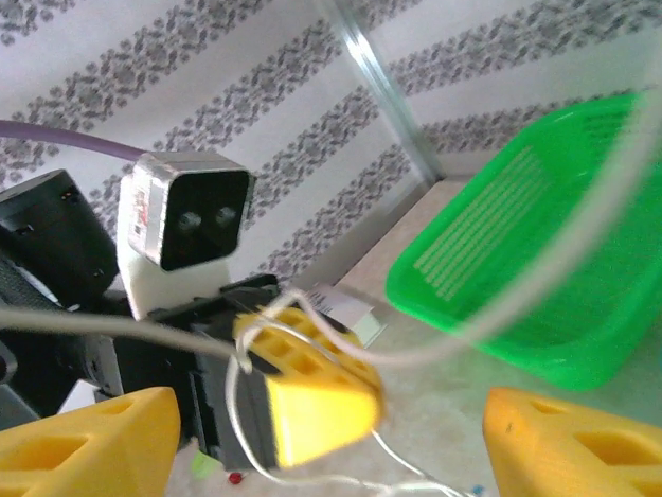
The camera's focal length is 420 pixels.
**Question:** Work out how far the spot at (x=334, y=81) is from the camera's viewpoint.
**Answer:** 76.9cm

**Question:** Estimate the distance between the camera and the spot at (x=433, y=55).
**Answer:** 67.6cm

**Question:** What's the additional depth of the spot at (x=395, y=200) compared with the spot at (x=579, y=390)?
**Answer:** 51.0cm

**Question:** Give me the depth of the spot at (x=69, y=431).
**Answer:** 7.0cm

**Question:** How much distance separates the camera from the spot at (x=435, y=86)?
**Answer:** 71.9cm

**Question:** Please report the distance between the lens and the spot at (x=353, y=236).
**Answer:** 84.0cm

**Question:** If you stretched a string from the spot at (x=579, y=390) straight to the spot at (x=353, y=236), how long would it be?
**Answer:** 53.0cm

